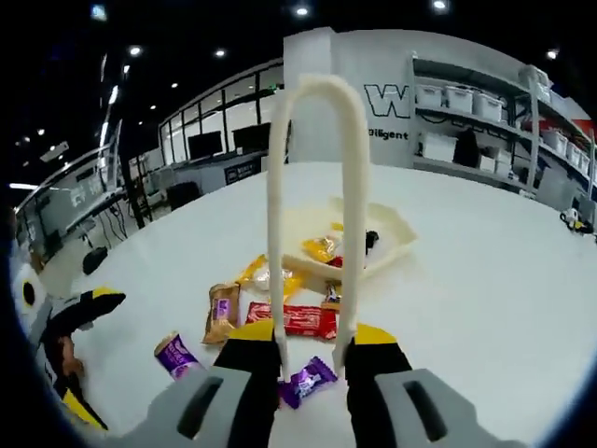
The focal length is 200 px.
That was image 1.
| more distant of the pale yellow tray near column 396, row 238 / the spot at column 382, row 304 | the pale yellow tray near column 396, row 238 |
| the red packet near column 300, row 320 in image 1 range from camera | 16.5 cm |
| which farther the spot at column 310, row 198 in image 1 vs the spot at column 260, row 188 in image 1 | the spot at column 260, row 188 in image 1 |
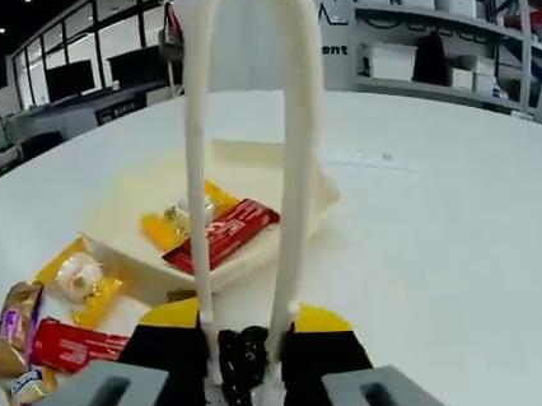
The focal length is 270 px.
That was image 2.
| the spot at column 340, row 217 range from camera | 22.7 cm |
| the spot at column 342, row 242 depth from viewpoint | 19.9 cm |
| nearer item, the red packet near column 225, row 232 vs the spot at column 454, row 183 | the red packet near column 225, row 232 |
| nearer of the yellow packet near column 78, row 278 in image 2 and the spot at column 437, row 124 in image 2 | the yellow packet near column 78, row 278 in image 2 |
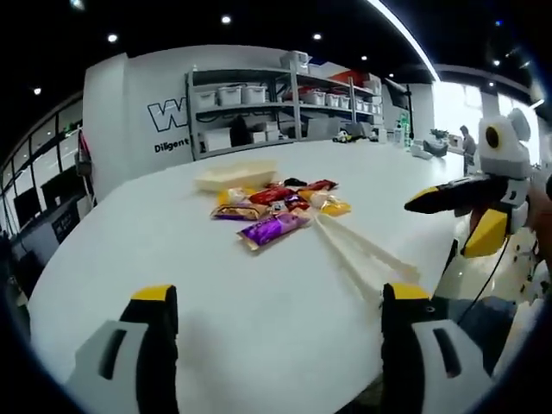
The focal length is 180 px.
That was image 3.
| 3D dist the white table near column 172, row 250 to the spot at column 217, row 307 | 11.3 cm |
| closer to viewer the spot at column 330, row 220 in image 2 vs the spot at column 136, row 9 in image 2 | the spot at column 330, row 220 in image 2 |
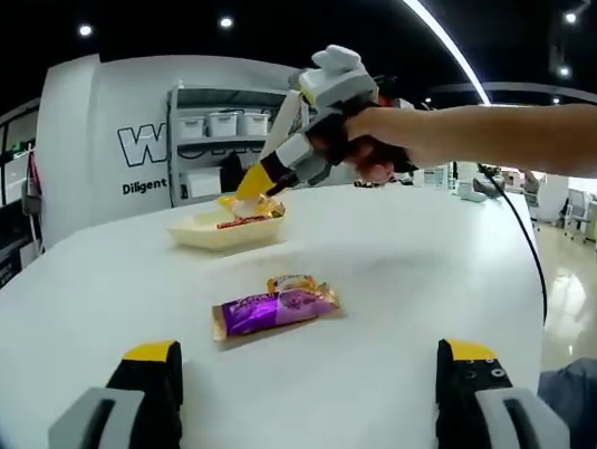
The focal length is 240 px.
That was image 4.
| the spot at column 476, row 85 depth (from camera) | 276.8 cm |
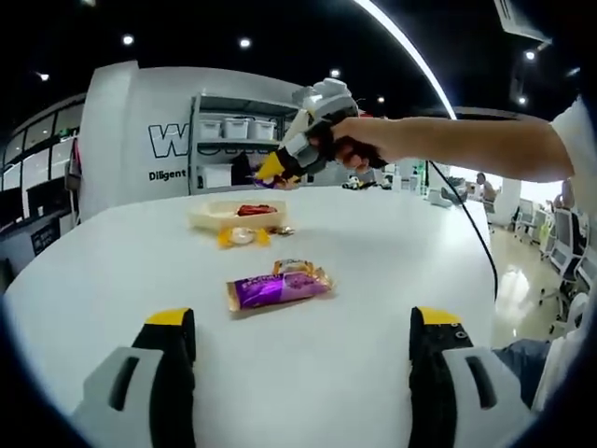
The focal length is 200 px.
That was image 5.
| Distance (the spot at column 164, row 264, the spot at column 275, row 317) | 16.5 cm |
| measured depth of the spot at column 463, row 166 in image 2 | 30.3 cm |
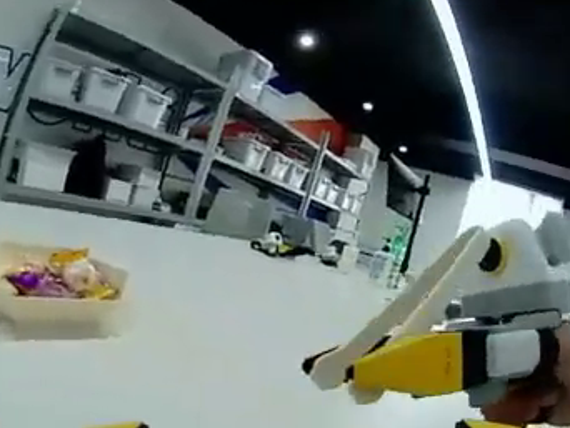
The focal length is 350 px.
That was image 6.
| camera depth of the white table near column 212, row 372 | 29.0 cm |
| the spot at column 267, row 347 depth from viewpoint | 39.1 cm |
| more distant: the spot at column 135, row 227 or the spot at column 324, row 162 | the spot at column 324, row 162 |
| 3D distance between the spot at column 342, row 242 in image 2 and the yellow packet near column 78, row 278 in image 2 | 19.1 cm |
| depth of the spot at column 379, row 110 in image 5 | 394.6 cm |
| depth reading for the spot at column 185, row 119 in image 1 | 385.2 cm |
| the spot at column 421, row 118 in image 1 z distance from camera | 180.7 cm |
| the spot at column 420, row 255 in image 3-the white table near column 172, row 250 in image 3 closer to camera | the spot at column 420, row 255 in image 3 |
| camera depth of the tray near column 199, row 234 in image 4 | 31.0 cm |
